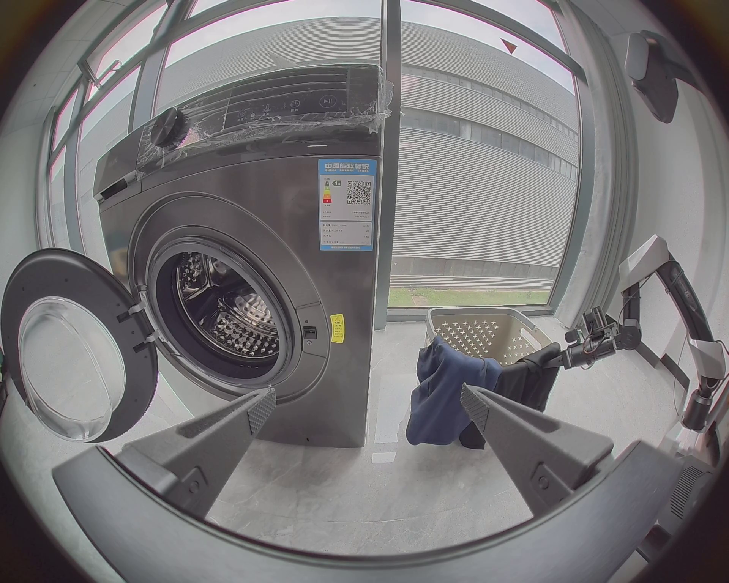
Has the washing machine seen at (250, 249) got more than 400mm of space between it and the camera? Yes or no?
No
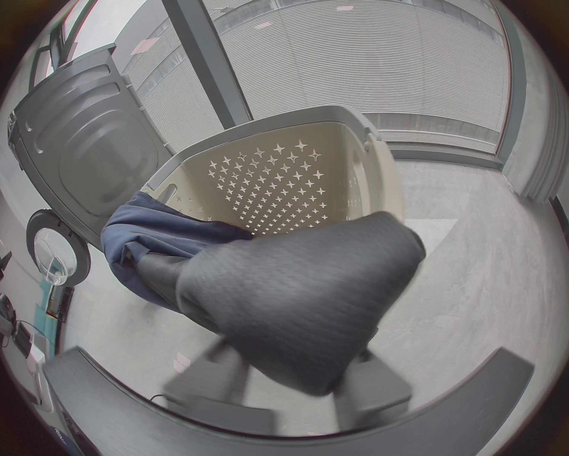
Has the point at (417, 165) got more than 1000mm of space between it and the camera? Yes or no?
No
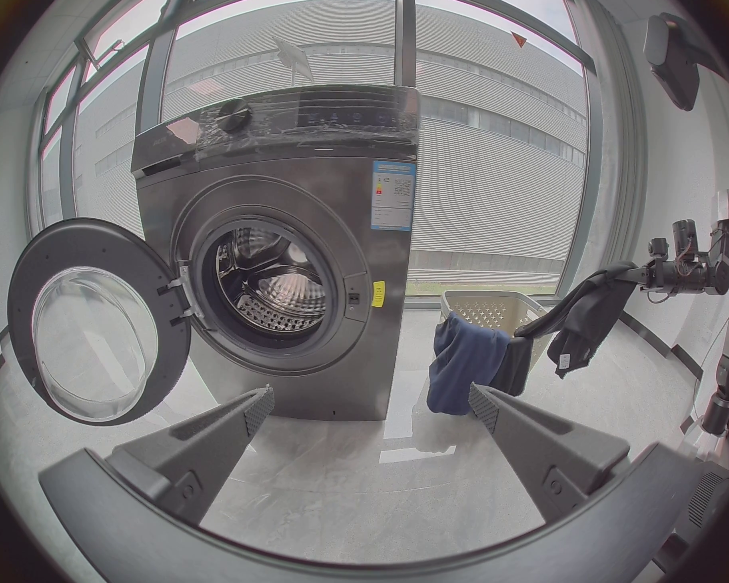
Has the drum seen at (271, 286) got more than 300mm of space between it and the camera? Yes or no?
Yes
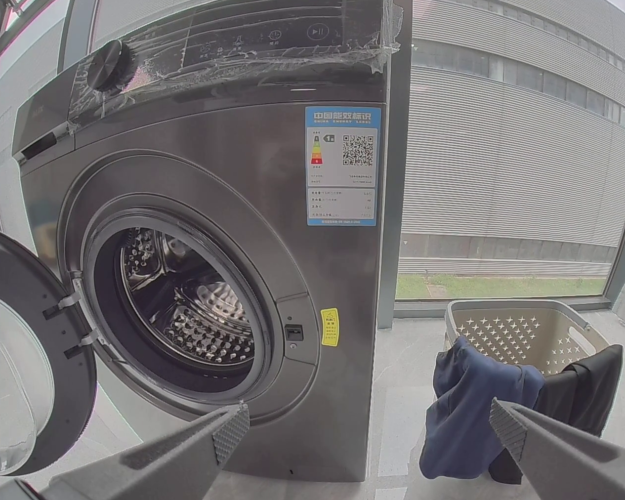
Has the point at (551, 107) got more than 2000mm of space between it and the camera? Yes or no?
No
